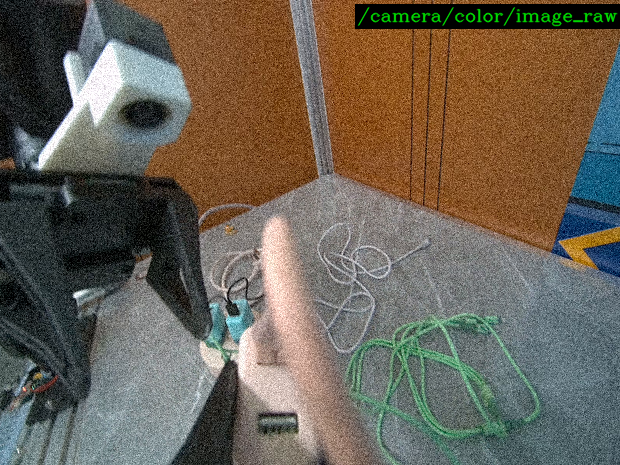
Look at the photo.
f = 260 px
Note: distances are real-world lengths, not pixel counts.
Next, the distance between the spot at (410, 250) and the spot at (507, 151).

It's about 218 millimeters.

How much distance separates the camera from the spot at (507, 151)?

478 millimeters.

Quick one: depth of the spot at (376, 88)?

636 millimeters.

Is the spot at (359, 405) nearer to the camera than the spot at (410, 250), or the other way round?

The spot at (359, 405) is in front.

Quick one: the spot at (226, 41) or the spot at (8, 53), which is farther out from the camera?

The farther one is the spot at (226, 41).

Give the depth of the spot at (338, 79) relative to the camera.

Depth: 733 millimeters.

